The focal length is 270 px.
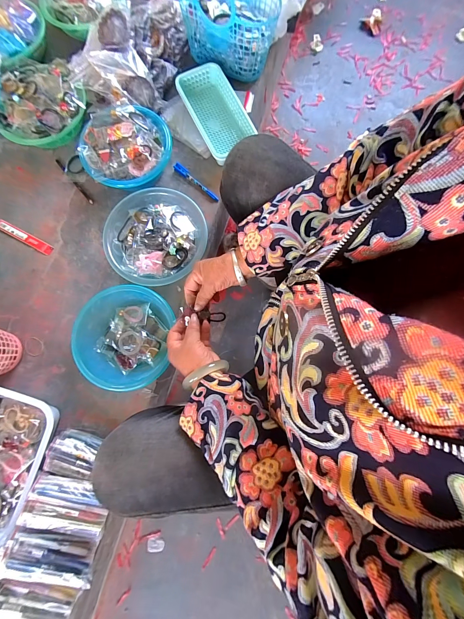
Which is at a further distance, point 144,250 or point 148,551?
point 148,551

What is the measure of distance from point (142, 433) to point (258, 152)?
0.463m

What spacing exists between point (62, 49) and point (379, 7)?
4.015 feet

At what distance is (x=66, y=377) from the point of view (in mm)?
651

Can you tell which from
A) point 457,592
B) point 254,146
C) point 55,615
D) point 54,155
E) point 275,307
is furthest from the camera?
point 54,155

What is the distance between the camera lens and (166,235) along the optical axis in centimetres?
64.6

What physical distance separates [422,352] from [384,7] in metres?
1.641

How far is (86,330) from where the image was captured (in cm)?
63.4

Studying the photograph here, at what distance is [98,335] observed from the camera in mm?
651

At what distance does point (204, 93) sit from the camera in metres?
0.756

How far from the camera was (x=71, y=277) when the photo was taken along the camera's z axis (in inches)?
27.14

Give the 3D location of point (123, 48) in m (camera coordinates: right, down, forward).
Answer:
(-0.281, -0.680, 0.680)

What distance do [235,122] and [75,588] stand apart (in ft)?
3.671

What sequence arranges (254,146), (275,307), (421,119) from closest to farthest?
(421,119)
(275,307)
(254,146)

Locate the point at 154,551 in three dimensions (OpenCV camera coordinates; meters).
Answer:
(-0.212, 0.657, 0.756)

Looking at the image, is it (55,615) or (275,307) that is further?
(55,615)

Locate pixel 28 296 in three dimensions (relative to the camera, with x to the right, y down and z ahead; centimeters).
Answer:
(-51.4, -3.4, 67.8)

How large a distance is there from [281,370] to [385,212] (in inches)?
6.16

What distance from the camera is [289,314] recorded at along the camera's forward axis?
0.781 ft

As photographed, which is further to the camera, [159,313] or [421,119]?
[159,313]

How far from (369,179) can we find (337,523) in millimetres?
306

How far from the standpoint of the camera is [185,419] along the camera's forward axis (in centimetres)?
37.9

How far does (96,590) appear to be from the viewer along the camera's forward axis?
70.8cm
